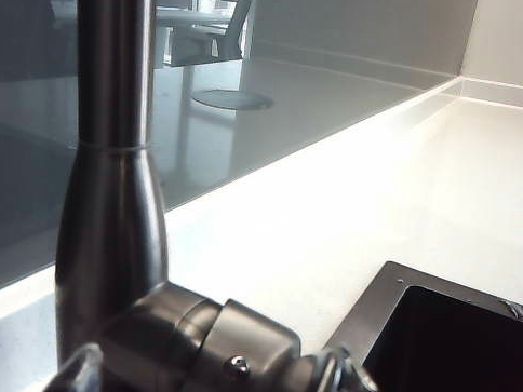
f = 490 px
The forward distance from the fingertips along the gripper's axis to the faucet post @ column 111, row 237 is 2.7 in.
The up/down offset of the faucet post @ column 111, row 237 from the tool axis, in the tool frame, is 0.8 in down.
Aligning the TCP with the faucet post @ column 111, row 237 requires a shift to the left.
